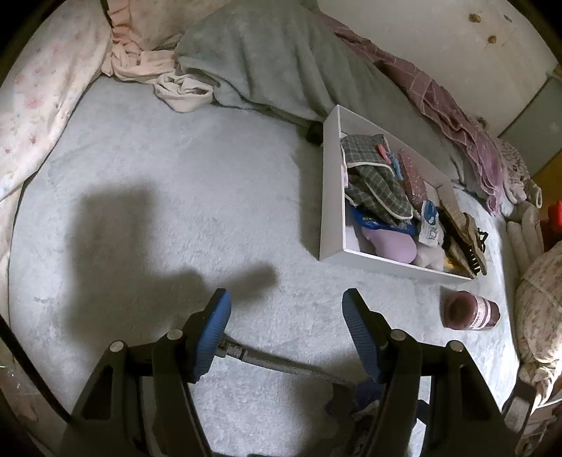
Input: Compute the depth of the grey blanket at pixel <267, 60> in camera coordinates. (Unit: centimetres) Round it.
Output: 20 centimetres
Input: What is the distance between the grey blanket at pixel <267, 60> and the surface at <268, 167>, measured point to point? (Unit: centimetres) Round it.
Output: 14 centimetres
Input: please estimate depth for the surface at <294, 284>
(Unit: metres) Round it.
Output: 0.18 metres
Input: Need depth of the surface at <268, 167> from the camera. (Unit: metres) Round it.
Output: 0.22 metres
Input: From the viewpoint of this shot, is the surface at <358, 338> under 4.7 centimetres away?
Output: No
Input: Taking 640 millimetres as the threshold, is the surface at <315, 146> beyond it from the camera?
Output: No
